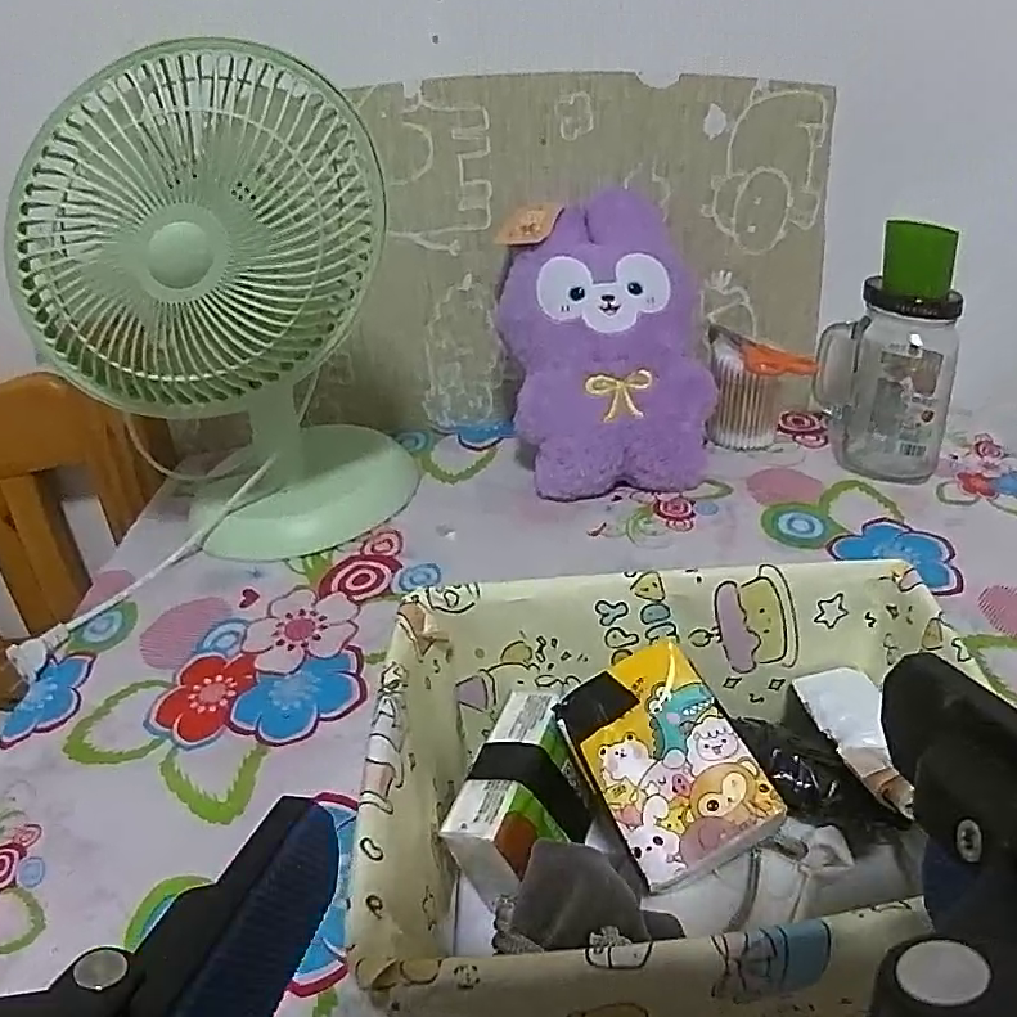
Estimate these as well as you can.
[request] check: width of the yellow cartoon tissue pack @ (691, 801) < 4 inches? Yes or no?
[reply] Yes.
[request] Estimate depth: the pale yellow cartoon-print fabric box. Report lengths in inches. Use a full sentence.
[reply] Seen from the camera, the pale yellow cartoon-print fabric box lies at a depth of 6.7 inches.
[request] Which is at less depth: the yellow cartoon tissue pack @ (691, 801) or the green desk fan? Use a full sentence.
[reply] Of the yellow cartoon tissue pack @ (691, 801) and the green desk fan, the shallower in depth is the yellow cartoon tissue pack.
